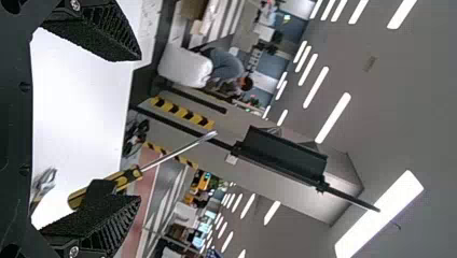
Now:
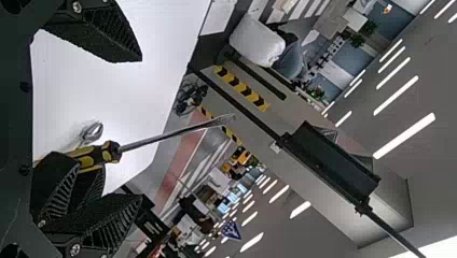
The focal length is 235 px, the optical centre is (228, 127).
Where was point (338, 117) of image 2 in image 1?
[278, 117]
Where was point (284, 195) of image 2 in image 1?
[252, 205]
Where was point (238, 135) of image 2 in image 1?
[193, 160]
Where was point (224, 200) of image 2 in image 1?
[196, 233]
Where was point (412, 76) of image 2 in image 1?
[322, 68]
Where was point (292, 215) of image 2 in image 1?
[266, 221]
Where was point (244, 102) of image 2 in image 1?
[189, 125]
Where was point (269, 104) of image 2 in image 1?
[214, 121]
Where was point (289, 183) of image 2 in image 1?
[254, 190]
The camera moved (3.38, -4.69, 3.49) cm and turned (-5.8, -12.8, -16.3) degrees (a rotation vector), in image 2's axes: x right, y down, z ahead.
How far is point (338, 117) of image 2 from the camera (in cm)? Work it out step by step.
In image 1: (278, 117)
Lens distortion: small
Corrected for the turn = (278, 117) rotated by (5.8, 12.8, 16.3) degrees = (341, 115)
Disparity in x = 341 − 338 = 3 px, too small to triangulate
Depth by eye ≈ 955.3 cm
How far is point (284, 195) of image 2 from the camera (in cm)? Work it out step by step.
In image 1: (252, 205)
Lens distortion: small
Corrected for the turn = (252, 205) rotated by (5.8, 12.8, 16.3) degrees = (285, 193)
Disparity in y = 193 − 195 = -2 px, too small to triangulate
Depth by eye ≈ 732.7 cm
